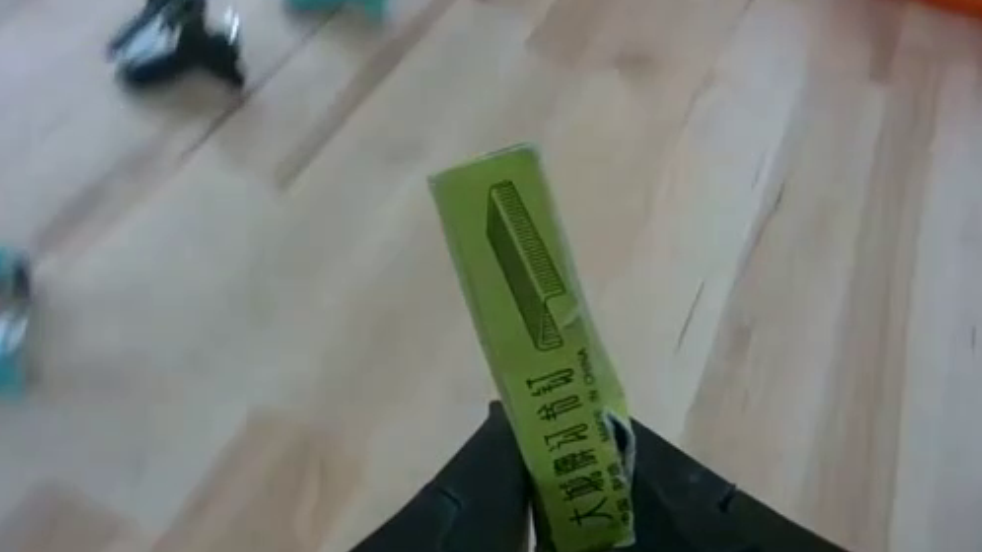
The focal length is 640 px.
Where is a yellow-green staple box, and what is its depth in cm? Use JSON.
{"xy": [562, 395], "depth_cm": 8.2}
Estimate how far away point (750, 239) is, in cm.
27.8
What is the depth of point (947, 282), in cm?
28.1
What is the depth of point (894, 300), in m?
0.27
